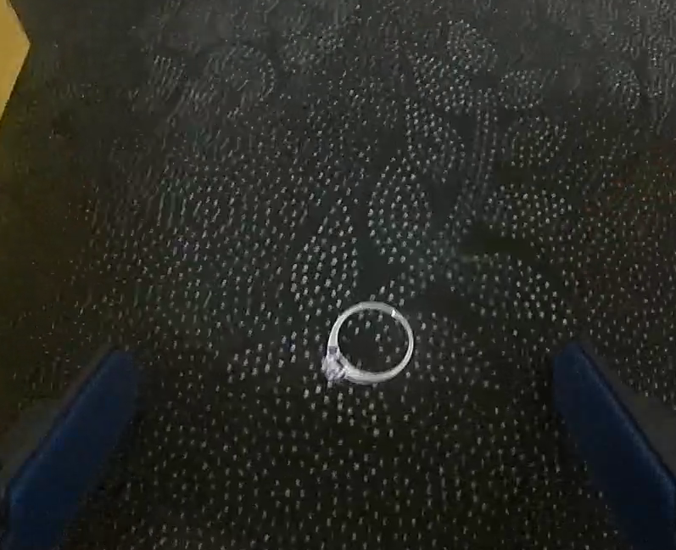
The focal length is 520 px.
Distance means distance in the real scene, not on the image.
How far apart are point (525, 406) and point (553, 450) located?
0.042 ft

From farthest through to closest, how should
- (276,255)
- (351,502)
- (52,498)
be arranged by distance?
(276,255) > (351,502) > (52,498)

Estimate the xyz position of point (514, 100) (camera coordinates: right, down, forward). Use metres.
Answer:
(0.058, -0.055, 0.156)

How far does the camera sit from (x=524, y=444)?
0.110 metres

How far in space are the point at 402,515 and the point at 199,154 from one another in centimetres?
11.3

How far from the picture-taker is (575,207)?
0.452 ft

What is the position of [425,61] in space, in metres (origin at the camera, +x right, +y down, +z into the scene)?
(0.030, -0.072, 0.164)

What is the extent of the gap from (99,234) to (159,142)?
3.5 cm

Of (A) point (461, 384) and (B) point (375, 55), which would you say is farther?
(B) point (375, 55)

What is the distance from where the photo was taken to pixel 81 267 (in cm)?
13.2

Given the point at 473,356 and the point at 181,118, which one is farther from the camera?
the point at 181,118

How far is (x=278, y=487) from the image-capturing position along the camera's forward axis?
0.108 metres

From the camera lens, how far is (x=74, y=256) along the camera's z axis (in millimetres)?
134

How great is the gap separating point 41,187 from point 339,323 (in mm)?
103

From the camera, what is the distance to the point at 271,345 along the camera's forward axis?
12.3 centimetres

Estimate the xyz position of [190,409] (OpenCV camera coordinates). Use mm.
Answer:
(-34, 32, 116)

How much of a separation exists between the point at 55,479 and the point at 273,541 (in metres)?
0.048

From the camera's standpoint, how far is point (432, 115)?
0.504ft

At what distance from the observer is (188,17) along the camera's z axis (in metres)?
0.179

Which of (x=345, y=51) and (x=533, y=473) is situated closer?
(x=533, y=473)

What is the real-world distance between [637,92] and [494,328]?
11.1cm

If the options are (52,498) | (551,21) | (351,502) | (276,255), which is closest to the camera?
(52,498)

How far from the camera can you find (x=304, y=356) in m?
0.121
